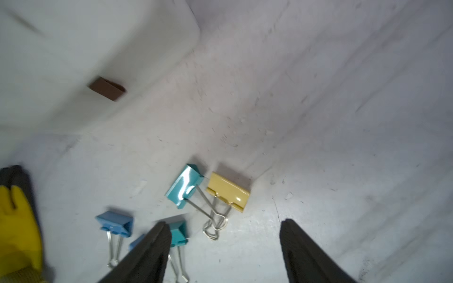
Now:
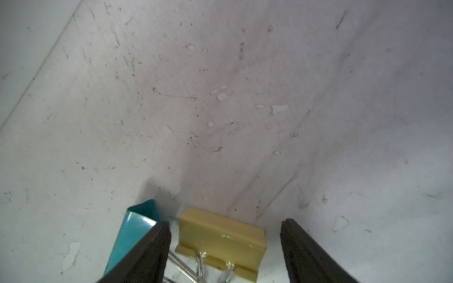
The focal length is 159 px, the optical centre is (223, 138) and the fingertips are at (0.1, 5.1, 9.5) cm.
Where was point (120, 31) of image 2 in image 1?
[199, 76]
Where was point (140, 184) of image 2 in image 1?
[190, 155]
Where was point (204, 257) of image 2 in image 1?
[218, 196]
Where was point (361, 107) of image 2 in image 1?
[307, 140]
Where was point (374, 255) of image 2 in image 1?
[303, 215]
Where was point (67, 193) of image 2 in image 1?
[147, 151]
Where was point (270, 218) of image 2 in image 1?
[255, 186]
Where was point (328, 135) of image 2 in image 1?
[290, 150]
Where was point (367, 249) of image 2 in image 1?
[300, 211]
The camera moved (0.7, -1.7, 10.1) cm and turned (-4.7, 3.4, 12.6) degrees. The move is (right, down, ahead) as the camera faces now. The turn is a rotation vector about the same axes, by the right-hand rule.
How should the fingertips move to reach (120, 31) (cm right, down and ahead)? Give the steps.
Match in image 1: (199, 76)
Lens distortion: small
Without the rotation = (199, 76) rotated by (4.7, -3.4, -12.6) degrees = (173, 68)
Parallax in x = 173 - 120 = 53 px
Pixels from centre = 173 - 223 = -50 px
Depth = (focal length · move right - pixels from centre · move ahead) / parallax = (159 · 0.7 - (-50) · 10.1) / 53 = (111.3 - (-505)) / 53 = 616.3 / 53 = 11.6 cm
Right of the camera ≈ -7.5 cm
Down from the camera ≈ -7.3 cm
Offset = (right, down, depth) - fingertips = (-7.5, -7.3, 11.6) - (0.1, 5.1, 9.5) = (-7.6, -12.4, 2.1) cm
If I closed now, would that point be between the fingertips? no
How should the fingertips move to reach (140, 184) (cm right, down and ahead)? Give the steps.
Match in image 1: (190, 155)
Lens distortion: small
Without the rotation = (190, 155) rotated by (4.7, -3.4, -12.6) degrees = (184, 150)
Parallax in x = 184 - 140 = 44 px
Pixels from centre = 184 - 223 = -39 px
Depth = (focal length · move right - pixels from centre · move ahead) / parallax = (159 · 0.7 - (-39) · 10.1) / 44 = (111.3 - (-393.9)) / 44 = 505.2 / 44 = 11.5 cm
Right of the camera ≈ -6.1 cm
Down from the camera ≈ 3.1 cm
Offset = (right, down, depth) - fingertips = (-6.1, 3.1, 11.5) - (0.1, 5.1, 9.5) = (-6.2, -2.0, 2.0) cm
If I closed now, would that point be between the fingertips? no
